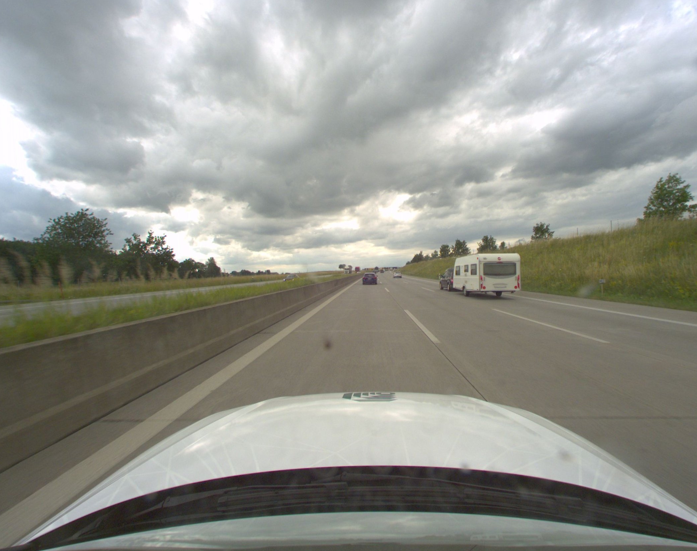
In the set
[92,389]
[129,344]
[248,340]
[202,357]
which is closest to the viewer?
[92,389]

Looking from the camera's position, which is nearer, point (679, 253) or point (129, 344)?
point (129, 344)

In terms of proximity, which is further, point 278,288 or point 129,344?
point 278,288

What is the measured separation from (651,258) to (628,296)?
242 inches

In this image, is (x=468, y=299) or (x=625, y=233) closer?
(x=468, y=299)

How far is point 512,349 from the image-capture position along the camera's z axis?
19.7 feet

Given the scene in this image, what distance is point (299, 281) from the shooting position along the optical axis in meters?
16.4

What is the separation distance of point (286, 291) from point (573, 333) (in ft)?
29.7

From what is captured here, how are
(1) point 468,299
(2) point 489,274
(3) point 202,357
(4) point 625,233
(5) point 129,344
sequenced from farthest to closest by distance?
(4) point 625,233 > (1) point 468,299 > (2) point 489,274 > (3) point 202,357 > (5) point 129,344

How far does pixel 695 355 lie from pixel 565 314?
5595 millimetres

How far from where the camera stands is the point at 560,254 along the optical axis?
108 ft

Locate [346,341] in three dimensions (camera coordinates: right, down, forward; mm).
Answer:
(-29, 1454, 7251)

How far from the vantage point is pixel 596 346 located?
6.12 m

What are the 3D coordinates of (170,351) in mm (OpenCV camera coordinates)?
(-2690, 1147, 5067)

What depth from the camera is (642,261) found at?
65.4 ft

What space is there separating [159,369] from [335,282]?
24.4 meters

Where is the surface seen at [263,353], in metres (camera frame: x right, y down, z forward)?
(-1.61, 1.46, 6.26)

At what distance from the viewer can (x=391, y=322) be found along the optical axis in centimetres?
963

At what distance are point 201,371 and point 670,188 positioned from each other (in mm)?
45272

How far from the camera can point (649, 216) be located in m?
26.7

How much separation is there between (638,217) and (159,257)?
58983 mm

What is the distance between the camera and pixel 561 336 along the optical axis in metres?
7.07

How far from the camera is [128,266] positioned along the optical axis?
47116mm
